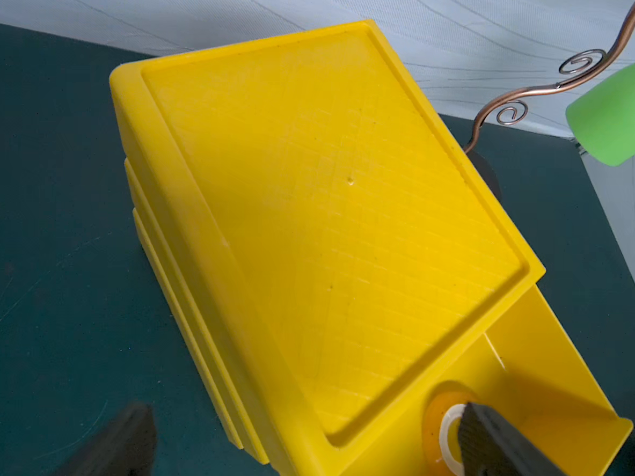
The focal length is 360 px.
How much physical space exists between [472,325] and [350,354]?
0.072 meters

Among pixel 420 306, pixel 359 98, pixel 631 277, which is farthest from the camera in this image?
pixel 631 277

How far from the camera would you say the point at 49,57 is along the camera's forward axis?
1.280 feet

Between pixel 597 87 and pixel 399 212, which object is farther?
pixel 597 87

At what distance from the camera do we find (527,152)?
63.8 centimetres

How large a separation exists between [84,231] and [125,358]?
0.122 metres

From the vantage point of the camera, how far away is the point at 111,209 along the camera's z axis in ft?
1.179

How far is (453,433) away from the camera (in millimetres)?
235

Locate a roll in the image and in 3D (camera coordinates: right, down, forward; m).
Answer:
(439, 423), at (0.077, 0.110, 0.235)

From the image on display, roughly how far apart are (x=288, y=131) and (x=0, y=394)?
0.993 feet

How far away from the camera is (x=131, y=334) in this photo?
0.329 m

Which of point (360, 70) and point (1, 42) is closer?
point (360, 70)

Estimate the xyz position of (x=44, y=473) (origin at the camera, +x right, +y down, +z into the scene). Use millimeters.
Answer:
(-210, 168, 278)

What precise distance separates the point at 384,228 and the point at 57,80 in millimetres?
406

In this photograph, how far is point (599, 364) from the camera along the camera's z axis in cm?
52.0

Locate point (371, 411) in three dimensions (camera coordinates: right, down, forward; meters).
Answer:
(0.023, 0.070, 0.160)

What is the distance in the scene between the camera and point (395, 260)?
194 mm

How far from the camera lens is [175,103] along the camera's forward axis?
0.175 metres
